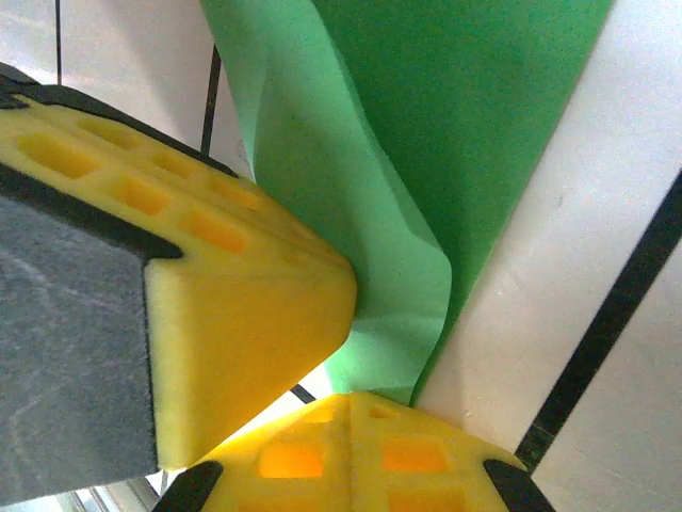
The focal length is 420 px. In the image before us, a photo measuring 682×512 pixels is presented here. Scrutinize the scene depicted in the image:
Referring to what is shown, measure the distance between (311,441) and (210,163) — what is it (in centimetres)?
5.9

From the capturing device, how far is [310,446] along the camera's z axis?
0.231 feet

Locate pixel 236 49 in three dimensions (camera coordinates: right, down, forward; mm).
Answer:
(-24, -48, 95)

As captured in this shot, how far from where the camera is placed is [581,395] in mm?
65

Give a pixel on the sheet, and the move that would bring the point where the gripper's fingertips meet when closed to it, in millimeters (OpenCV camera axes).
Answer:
(469, 117), offset (19, -57, -26)

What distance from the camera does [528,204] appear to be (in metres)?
0.07

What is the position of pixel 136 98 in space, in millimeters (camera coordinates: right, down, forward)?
(-64, -51, 131)

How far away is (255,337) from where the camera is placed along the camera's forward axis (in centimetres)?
6.2

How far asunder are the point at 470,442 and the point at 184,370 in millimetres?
46

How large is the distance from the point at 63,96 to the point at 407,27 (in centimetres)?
6.6

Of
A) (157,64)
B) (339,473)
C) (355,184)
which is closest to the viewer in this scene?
(339,473)

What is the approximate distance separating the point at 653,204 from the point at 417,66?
0.04m

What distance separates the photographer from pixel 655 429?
0.06 meters

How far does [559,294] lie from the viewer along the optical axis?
6.4cm

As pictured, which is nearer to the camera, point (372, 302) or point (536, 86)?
point (536, 86)

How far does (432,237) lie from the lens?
74 mm

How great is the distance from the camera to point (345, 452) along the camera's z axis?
6.6 cm

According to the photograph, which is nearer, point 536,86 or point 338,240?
point 536,86
